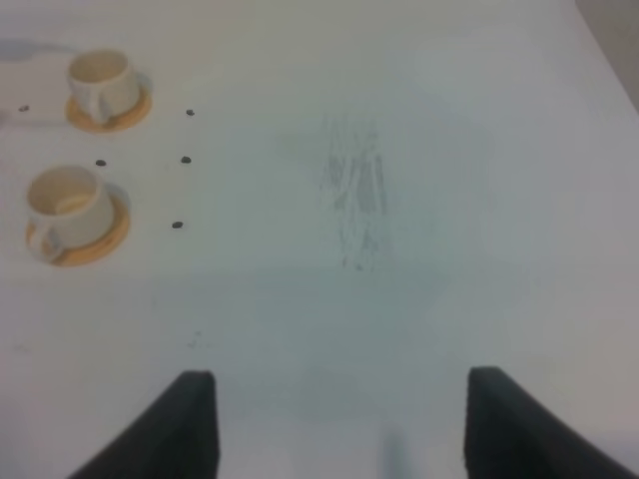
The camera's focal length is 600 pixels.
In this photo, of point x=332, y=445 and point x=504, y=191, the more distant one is point x=504, y=191.
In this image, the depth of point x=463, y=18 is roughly 64.2 centimeters.
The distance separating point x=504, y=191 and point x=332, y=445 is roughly 25.0 centimeters.
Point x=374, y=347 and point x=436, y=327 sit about 4.5 centimeters from each other.
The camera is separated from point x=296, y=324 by 40.4 centimeters.
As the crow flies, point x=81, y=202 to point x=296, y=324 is 18.6 centimeters.
